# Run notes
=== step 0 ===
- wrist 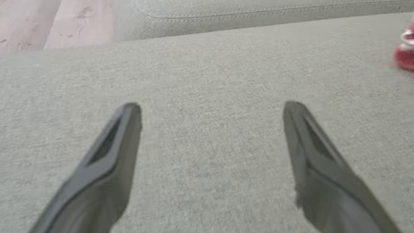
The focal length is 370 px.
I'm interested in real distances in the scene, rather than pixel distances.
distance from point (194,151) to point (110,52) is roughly 16.8 cm
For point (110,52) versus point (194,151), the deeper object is point (110,52).
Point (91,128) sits 22.3 cm from the camera.
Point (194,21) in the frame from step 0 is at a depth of 52.4 cm.
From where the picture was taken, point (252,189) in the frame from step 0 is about 18.3 cm away.
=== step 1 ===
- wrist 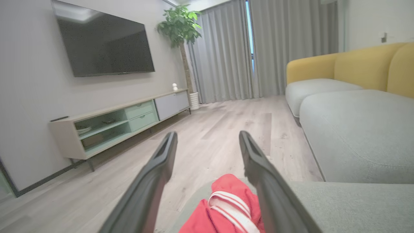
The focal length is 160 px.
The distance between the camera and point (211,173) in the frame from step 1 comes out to 110.5 cm.
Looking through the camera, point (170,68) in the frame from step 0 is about 29.3 cm away.
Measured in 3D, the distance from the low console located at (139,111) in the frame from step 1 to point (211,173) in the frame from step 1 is 128.5 cm.
